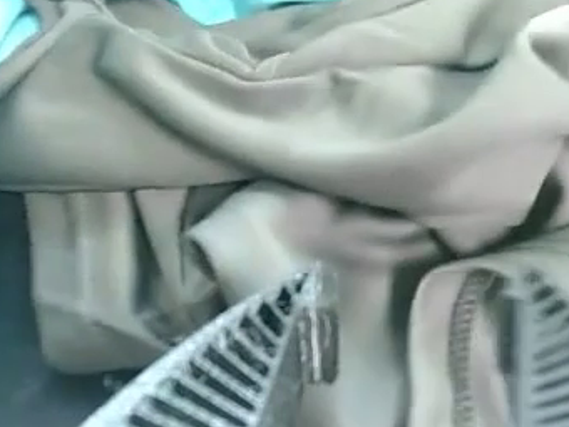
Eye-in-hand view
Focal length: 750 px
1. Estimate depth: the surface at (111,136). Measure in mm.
169 mm or so.
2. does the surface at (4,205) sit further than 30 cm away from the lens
No.
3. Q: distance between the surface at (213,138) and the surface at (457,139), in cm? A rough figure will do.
About 5 cm apart.
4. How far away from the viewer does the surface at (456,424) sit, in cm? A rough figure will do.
Depth: 15 cm.
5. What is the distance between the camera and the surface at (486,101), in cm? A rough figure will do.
That's 15 cm.
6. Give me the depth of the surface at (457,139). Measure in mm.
151 mm from the camera.
